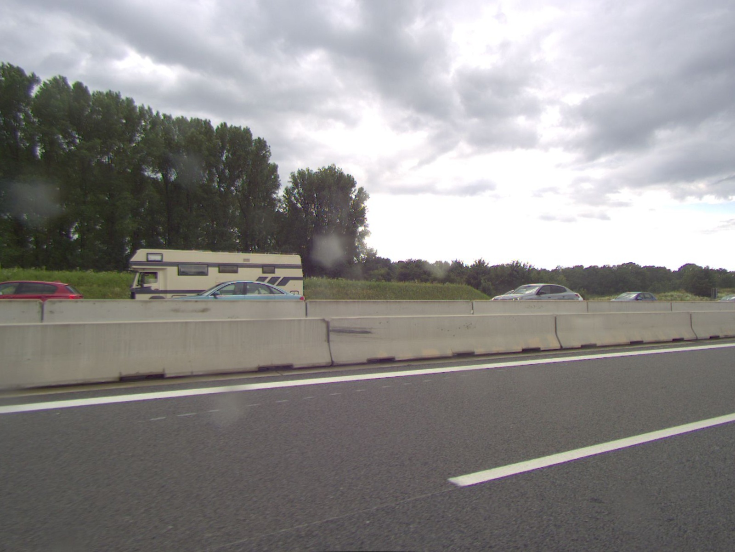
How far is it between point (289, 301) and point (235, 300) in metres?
1.44

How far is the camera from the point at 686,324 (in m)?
13.8

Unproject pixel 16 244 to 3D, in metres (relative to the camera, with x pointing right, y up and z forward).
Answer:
(-59.49, 5.16, 77.15)

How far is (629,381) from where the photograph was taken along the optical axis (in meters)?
7.14

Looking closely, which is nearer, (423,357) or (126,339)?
(126,339)

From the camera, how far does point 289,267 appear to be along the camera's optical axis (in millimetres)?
26302

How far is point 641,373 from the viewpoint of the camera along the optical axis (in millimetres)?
7693

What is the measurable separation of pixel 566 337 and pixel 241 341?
7877 millimetres

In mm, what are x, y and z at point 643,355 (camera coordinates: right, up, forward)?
(6066, -1674, 9895)

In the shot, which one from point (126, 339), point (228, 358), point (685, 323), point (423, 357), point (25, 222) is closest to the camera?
point (126, 339)

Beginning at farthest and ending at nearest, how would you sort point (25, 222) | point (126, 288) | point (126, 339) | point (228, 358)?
1. point (25, 222)
2. point (126, 288)
3. point (228, 358)
4. point (126, 339)

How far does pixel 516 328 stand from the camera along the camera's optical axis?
10.4 metres

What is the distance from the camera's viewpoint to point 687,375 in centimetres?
768

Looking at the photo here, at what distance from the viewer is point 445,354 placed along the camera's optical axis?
926 centimetres

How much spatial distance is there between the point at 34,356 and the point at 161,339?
1.57m

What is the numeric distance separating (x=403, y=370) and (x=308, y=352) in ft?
5.56

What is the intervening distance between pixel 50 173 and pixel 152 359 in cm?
9220

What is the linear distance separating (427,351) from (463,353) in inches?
38.8

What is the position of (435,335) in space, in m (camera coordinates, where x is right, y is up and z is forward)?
(1.41, -1.18, 9.34)

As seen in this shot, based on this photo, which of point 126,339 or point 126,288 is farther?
point 126,288

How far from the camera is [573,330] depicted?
37.2 feet

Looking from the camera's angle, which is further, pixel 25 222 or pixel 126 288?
pixel 25 222

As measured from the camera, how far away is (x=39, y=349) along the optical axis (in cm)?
617
